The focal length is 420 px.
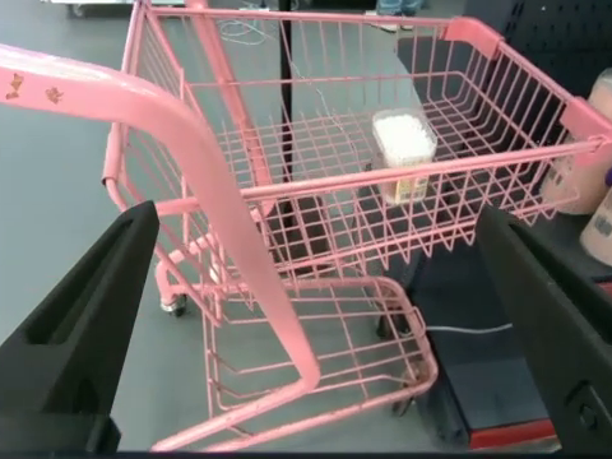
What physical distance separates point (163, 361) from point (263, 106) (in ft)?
3.865

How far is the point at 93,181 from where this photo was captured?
136.8cm

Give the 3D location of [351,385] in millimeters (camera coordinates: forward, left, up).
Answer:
(901, -96, -335)

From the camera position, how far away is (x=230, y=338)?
37.08 inches

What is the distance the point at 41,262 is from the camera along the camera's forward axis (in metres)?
1.145

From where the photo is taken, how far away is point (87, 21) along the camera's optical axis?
2.184 metres

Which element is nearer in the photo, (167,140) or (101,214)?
(167,140)

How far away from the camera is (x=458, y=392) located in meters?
0.822

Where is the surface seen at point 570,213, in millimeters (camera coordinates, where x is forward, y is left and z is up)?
(620, -380, 23)

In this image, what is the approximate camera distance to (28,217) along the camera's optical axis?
124.6cm

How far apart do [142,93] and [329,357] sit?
82.2 cm

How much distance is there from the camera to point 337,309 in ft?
3.075

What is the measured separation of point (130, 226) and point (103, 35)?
7.950ft

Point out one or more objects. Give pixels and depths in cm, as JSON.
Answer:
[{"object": "pink handle bar", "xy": [72, 89], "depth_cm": 20.9}]

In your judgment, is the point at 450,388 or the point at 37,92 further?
the point at 450,388

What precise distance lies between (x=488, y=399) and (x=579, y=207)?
417mm

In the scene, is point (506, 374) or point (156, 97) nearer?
point (156, 97)

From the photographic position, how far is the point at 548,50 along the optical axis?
0.616 metres
